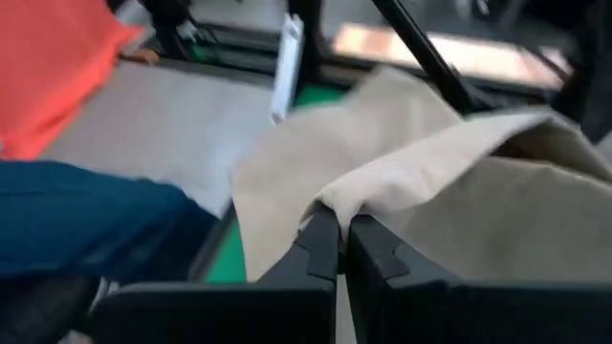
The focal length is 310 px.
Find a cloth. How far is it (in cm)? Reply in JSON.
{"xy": [97, 225], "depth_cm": 54.0}
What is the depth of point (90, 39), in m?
1.989
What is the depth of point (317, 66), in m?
0.490
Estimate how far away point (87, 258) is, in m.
0.537
